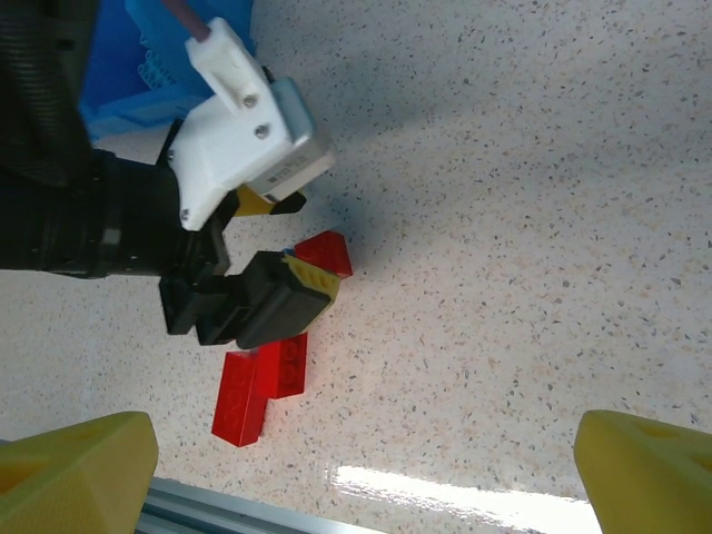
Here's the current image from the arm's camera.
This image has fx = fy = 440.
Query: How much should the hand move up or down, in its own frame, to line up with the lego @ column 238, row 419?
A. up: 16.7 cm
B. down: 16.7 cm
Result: B.
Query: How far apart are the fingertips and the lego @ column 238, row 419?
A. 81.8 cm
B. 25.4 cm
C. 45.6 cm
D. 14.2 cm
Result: B.
